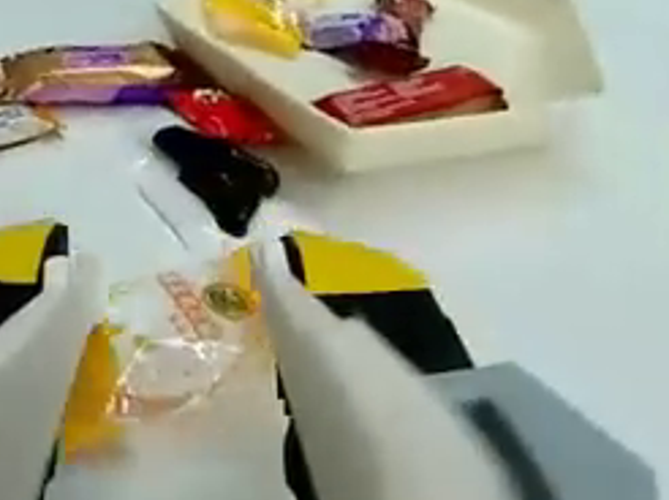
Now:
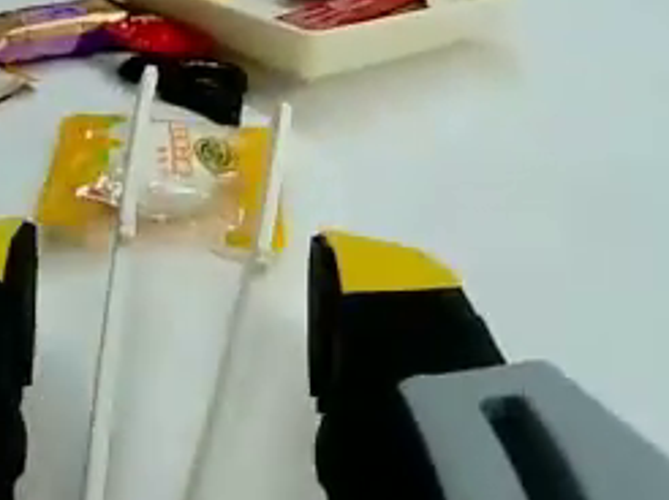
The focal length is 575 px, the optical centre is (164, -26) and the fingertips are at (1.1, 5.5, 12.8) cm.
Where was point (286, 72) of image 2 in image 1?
[327, 162]
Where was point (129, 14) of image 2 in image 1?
[175, 71]
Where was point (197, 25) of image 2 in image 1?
[240, 94]
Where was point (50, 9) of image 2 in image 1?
[94, 53]
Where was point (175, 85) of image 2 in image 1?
[196, 173]
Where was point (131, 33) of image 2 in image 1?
[168, 94]
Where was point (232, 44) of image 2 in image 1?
[276, 121]
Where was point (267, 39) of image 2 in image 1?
[309, 127]
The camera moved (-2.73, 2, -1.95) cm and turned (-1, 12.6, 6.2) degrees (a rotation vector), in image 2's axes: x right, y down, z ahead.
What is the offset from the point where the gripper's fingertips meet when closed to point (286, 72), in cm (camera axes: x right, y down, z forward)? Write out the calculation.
Match in image 1: (327, 162)
Lens distortion: too large to triangulate
Depth ≈ 21.3 cm
Right of the camera = (x − centre x) × depth ÷ focal length = (286 − 164) × 21.3 ÷ 575 = 4.5 cm
Down from the camera = (y − centre y) × depth ÷ focal length = (72 − (-26)) × 21.3 ÷ 575 = 3.6 cm
From the fingertips = (right, down, depth) − fingertips = (4.5, 3.6, 21.3) − (1.1, 5.5, 12.8) = (3.4, -1.9, 8.5) cm
Between the fingers? no
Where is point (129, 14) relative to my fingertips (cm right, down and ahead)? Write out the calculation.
Match in image 1: (175, 71)
Lens distortion: small
With the camera's turn undone = (175, 71) rotated by (1, -12.6, -6.2) degrees = (58, 68)
Disparity in x = 58 − 129 = -71 px
Pixels from centre = 58 − 164 = -106 px
Depth = (focal length × move right − pixels from centre × move ahead) ÷ disparity = (575 × (-2.73) − (-106) × (-1.95)) ÷ (-71) = (-1569.75 − 206.7) ÷ (-71) = -1776.45 ÷ (-71) = 25.0 cm
Right of the camera = (x − centre x) × depth ÷ focal length = (129 − 164) × 25.0 ÷ 575 = -1.5 cm
Down from the camera = (y − centre y) × depth ÷ focal length = (14 − (-26)) × 25.0 ÷ 575 = 1.7 cm
From the fingertips = (right, down, depth) − fingertips = (-1.5, 1.7, 25.0) − (1.1, 5.5, 12.8) = (-2.6, -3.8, 12.2) cm
Between the fingers? no
